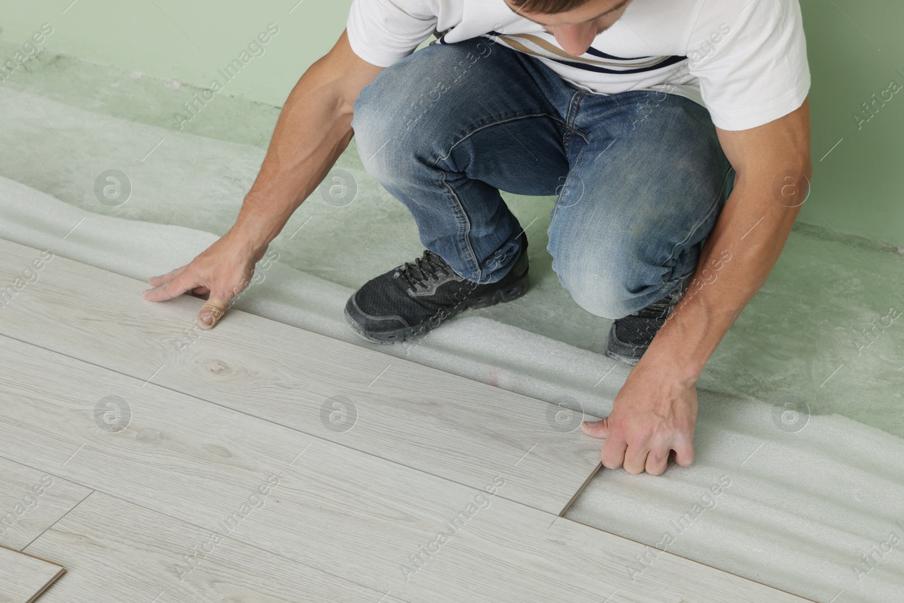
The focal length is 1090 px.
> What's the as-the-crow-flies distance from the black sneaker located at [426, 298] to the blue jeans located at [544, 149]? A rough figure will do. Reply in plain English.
My estimate is 1 foot.
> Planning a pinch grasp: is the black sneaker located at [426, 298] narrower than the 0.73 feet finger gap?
Yes.
